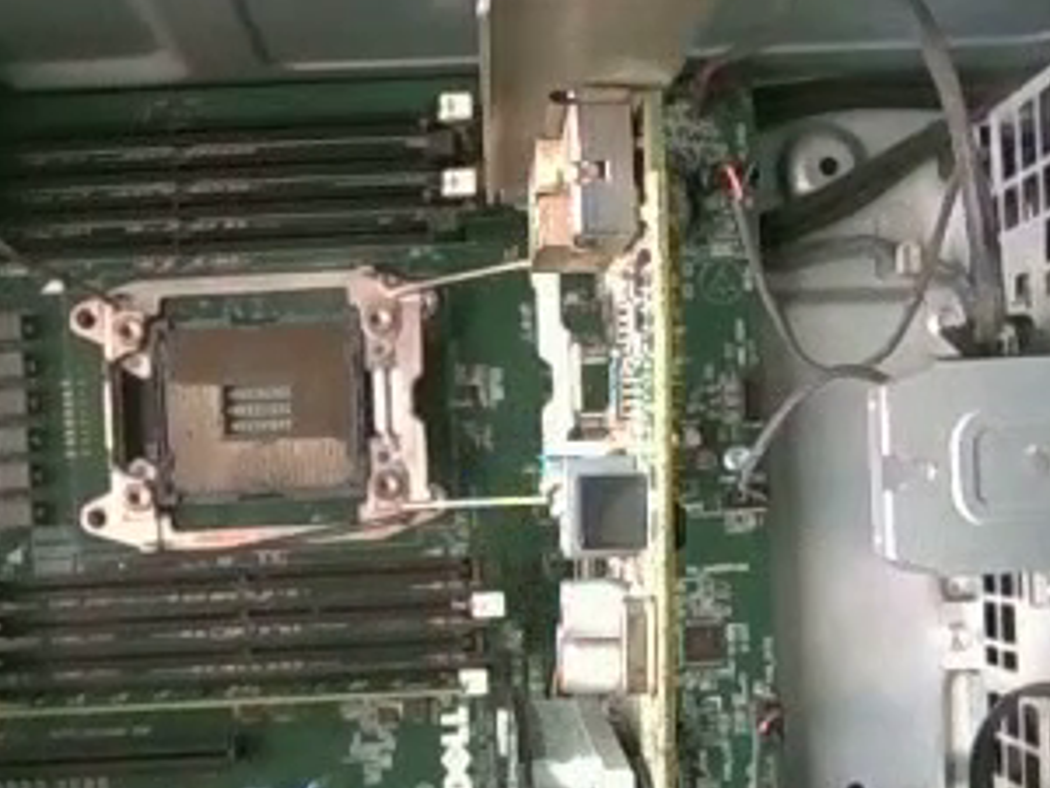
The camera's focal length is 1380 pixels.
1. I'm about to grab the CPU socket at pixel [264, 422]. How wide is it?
8.7 centimetres
